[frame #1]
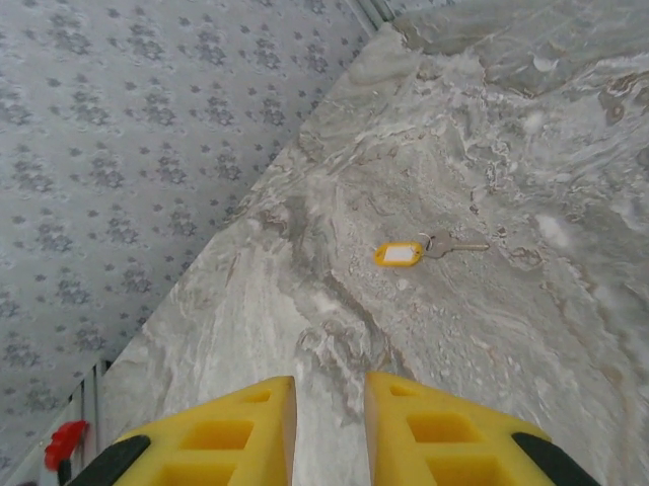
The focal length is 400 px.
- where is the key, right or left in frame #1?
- Right
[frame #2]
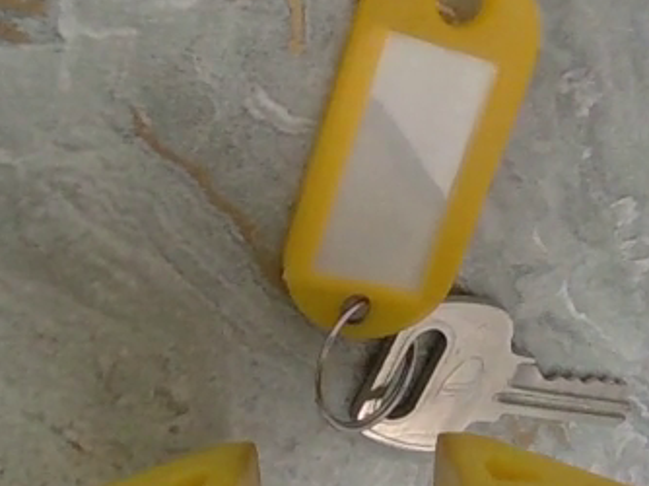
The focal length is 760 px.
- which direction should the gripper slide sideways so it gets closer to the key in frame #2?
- Right
